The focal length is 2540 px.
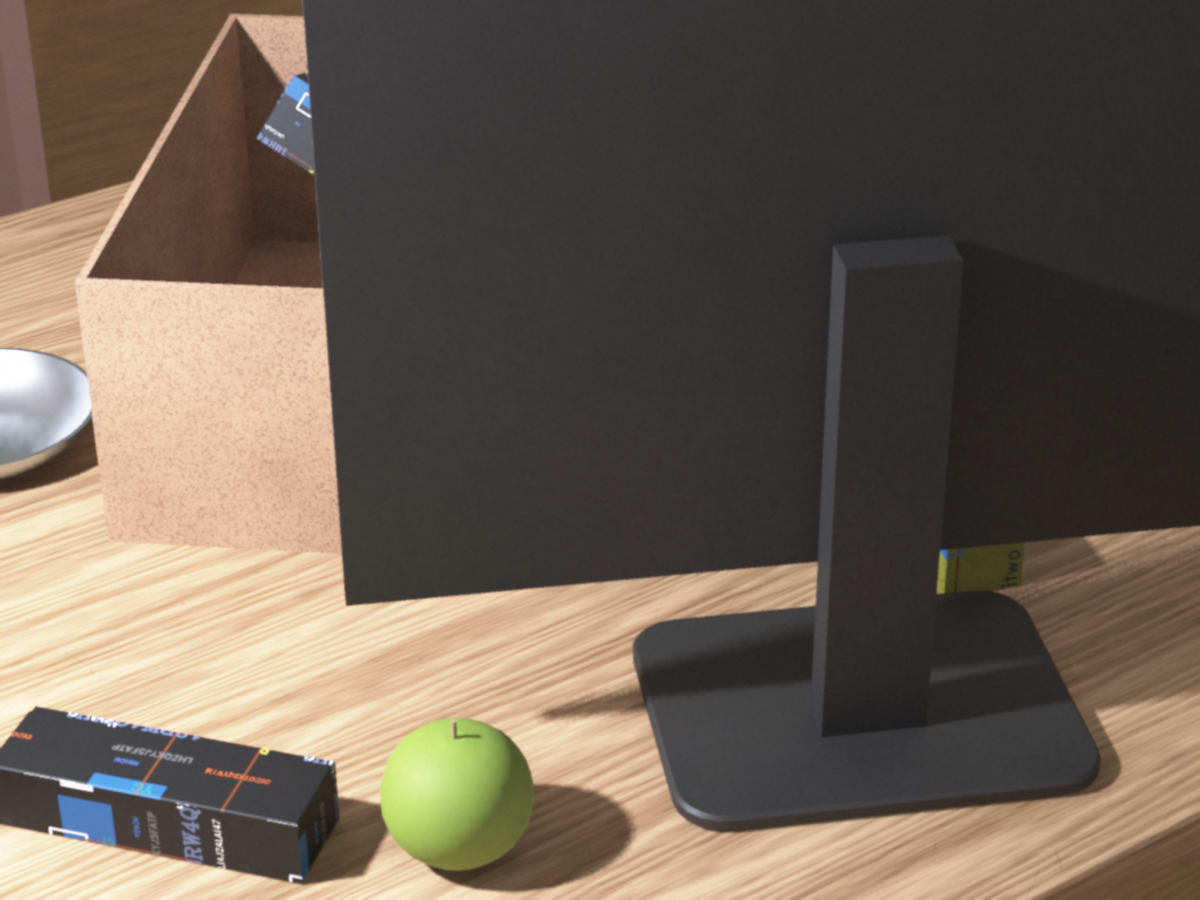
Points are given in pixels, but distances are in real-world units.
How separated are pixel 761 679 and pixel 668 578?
11.8 cm

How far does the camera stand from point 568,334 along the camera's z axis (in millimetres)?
1180

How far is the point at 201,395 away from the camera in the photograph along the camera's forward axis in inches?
55.54

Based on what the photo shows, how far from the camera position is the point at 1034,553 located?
1455 millimetres

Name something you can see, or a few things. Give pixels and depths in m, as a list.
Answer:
- monitor [768, 348]: 1.201 m

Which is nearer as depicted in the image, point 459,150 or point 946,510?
point 459,150

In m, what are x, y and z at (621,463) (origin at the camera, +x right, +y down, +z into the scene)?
(0.010, 0.007, 1.222)

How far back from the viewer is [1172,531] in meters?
1.47

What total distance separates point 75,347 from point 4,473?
18.7 centimetres

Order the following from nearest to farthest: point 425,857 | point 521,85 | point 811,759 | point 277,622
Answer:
1. point 521,85
2. point 425,857
3. point 811,759
4. point 277,622

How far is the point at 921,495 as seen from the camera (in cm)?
122.7

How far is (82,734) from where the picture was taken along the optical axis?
1.26 meters

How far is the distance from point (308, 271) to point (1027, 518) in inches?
25.35

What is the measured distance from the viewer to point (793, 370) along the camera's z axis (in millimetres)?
1210

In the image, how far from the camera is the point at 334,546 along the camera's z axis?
4.777 feet

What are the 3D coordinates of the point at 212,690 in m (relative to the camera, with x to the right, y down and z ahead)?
(-0.206, 0.128, 1.350)

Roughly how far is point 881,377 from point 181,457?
444 millimetres

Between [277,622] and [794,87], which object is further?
[277,622]
